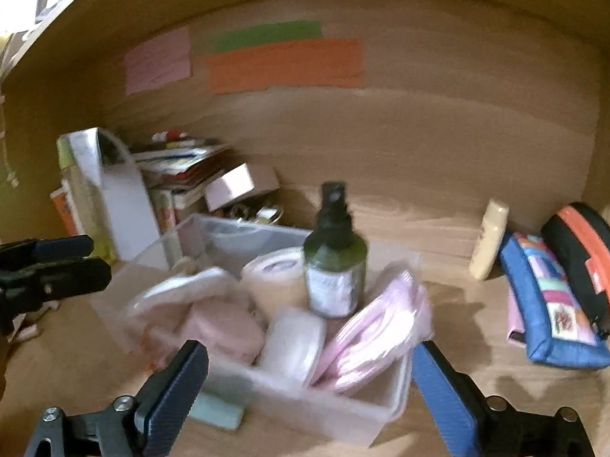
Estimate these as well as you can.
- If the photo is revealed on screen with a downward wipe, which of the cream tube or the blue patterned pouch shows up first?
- The cream tube.
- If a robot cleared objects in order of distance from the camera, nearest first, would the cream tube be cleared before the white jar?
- No.
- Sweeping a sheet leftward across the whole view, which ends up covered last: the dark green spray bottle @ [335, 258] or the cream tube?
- The dark green spray bottle.
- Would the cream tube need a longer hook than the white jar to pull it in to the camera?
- Yes.
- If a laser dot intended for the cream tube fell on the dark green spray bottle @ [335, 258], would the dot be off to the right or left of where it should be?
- Left.
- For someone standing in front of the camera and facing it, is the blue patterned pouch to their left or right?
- Left.
